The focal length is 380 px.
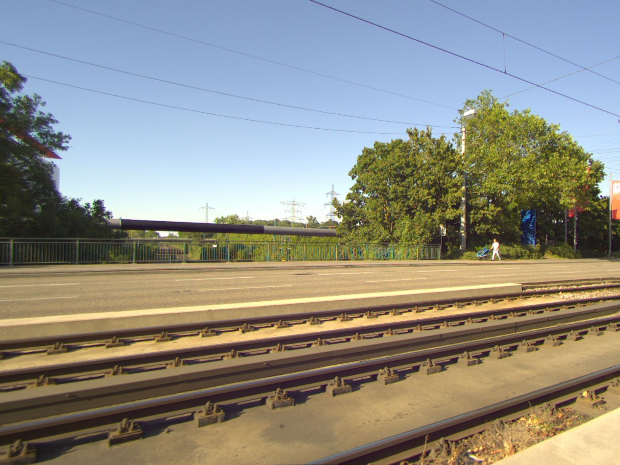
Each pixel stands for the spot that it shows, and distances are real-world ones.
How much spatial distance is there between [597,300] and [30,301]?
14.4 meters

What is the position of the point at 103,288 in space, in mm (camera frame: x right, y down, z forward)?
(-5912, 1541, 11072)

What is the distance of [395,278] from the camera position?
1471 cm

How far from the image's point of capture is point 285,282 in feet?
42.8

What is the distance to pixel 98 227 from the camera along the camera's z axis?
79.7 ft

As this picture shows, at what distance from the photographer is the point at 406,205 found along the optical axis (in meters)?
35.5

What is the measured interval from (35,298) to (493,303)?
11.4 meters

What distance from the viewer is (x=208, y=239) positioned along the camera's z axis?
2127 cm

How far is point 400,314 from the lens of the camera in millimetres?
8547

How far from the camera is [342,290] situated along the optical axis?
11.1 metres

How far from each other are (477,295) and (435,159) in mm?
24620

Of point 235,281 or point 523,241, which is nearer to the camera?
point 235,281

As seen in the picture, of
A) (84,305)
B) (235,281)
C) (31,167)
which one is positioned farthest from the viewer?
(31,167)

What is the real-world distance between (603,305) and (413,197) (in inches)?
916

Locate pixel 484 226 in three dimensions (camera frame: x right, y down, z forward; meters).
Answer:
(15.50, -0.54, 33.34)

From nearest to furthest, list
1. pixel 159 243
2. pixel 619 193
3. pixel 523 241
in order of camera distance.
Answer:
pixel 159 243 → pixel 523 241 → pixel 619 193

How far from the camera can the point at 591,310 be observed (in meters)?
8.51

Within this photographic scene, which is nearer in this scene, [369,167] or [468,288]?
[468,288]

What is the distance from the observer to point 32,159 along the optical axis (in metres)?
22.4

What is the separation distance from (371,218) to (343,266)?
1759 centimetres

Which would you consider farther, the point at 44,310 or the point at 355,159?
the point at 355,159

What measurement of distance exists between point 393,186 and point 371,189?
2.52 m

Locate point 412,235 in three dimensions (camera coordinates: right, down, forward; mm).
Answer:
(7968, 217, 29526)
